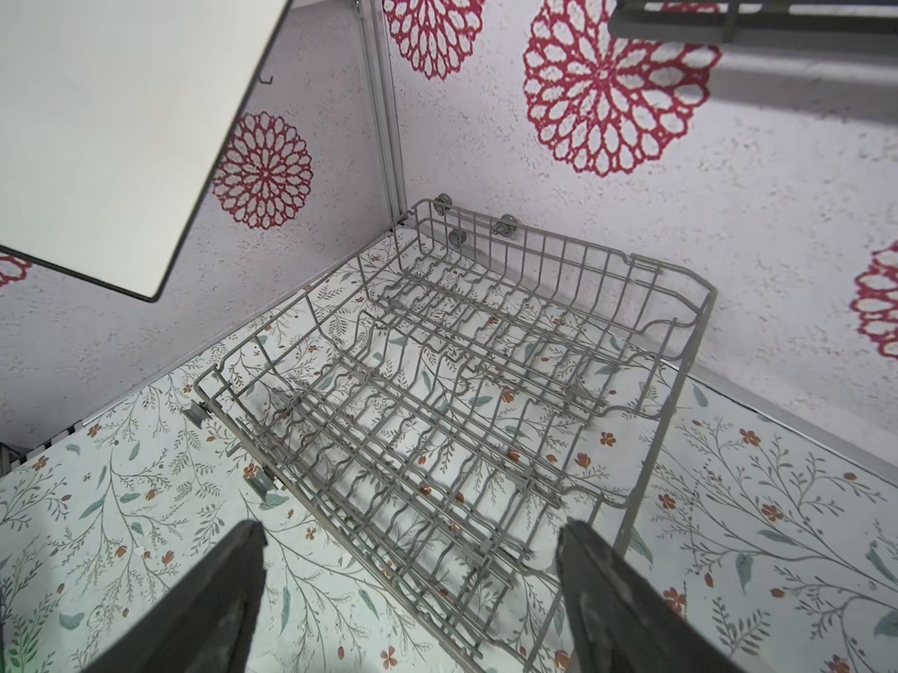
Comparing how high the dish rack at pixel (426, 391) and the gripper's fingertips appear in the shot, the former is higher.
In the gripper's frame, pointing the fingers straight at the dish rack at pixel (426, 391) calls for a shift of 2.2 cm to the right and 20.4 cm down.
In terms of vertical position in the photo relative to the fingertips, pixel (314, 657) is further down.
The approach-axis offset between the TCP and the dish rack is 34.3 cm.
